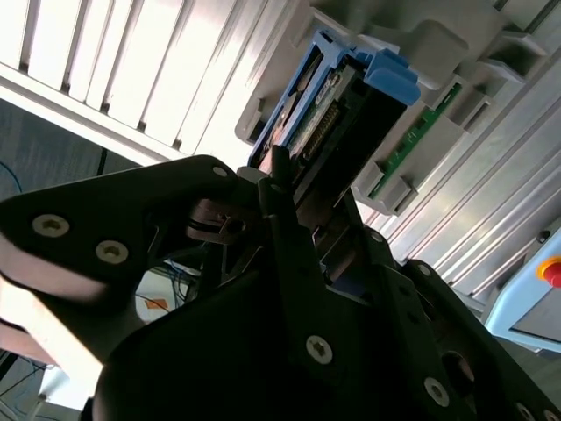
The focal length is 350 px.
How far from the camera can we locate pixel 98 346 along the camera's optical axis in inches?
2.49

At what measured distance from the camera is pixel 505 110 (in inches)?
13.74

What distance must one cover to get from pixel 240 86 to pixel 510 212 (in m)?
0.346

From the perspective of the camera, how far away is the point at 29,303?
0.217ft

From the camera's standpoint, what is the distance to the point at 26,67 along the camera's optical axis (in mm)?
335

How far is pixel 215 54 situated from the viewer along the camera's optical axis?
1.071ft

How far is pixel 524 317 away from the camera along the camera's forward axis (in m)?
0.447

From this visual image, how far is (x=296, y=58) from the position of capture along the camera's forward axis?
1.048 feet

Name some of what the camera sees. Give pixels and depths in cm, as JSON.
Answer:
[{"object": "disk", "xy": [337, 105], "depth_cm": 12.5}]

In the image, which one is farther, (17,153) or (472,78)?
(17,153)

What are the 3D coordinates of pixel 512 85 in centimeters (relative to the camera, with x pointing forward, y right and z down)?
(33.6, 22.8, -12.1)

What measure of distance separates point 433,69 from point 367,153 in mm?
106

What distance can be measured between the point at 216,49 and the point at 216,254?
0.883ft

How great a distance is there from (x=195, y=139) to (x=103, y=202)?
30.3cm

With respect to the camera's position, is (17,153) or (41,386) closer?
(17,153)

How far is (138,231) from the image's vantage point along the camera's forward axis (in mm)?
77

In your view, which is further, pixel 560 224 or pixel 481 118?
pixel 560 224

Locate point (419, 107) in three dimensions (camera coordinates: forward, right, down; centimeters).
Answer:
(34.1, 13.8, -10.0)
